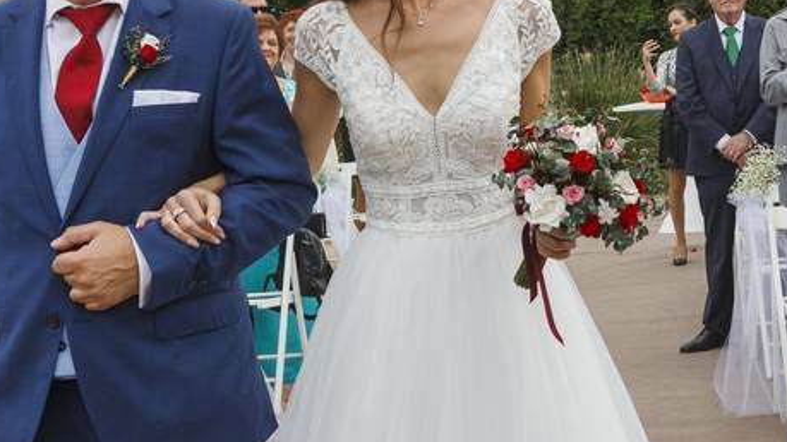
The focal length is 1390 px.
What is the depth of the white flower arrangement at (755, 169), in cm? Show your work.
Edge pixels: (758, 145), (758, 197)
True size ≈ 28.1 cm
Apparent size = 197 - 145 = 52 px
Distance from the camera = focal length * true size / apparent size = 1390 * 28.1 / 52 = 751.1 cm
